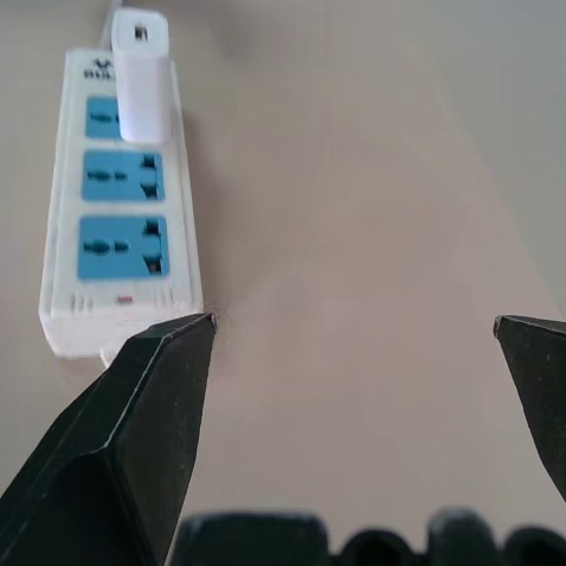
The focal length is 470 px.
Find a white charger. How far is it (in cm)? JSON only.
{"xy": [140, 76], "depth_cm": 21.0}
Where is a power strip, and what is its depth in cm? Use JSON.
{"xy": [123, 211], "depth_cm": 20.6}
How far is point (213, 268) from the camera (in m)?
0.234
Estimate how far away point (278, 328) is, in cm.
22.6
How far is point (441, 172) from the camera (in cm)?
34.0
